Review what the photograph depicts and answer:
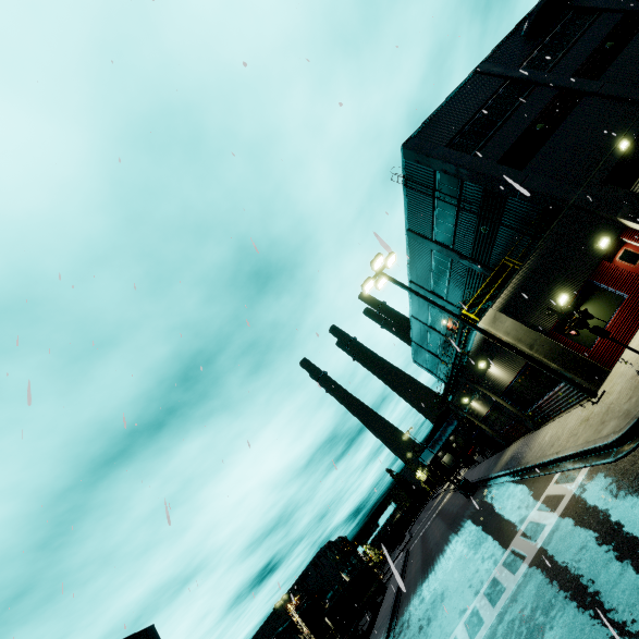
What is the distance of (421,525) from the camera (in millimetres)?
68227

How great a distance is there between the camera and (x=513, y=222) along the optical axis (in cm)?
2081

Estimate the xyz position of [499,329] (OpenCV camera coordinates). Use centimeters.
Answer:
(796, 38, 1535)

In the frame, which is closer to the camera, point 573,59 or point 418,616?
point 418,616

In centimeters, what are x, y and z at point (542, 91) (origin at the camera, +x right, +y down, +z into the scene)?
(1373, -1392, 2109)

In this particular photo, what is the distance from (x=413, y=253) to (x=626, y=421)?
23888 millimetres

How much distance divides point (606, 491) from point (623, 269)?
37.9 ft

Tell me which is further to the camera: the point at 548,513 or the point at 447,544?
the point at 447,544

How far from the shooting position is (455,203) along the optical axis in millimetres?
22931

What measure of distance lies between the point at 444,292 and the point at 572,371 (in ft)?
65.1

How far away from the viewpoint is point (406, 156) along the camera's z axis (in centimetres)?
2221

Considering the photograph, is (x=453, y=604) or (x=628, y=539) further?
(x=453, y=604)

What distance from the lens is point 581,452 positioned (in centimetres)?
1073

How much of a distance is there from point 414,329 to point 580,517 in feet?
124

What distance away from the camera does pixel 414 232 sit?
28.4m

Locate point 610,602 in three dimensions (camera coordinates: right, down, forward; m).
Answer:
(4.65, 4.48, 5.68)

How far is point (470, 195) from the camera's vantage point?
70.2ft

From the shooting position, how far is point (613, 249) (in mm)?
15936

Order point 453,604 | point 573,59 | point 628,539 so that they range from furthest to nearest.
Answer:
1. point 573,59
2. point 453,604
3. point 628,539

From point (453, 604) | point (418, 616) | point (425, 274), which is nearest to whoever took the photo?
point (453, 604)

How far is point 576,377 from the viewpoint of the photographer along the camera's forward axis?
45.3ft

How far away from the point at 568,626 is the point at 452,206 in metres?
22.1

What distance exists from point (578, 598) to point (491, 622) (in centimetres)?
397
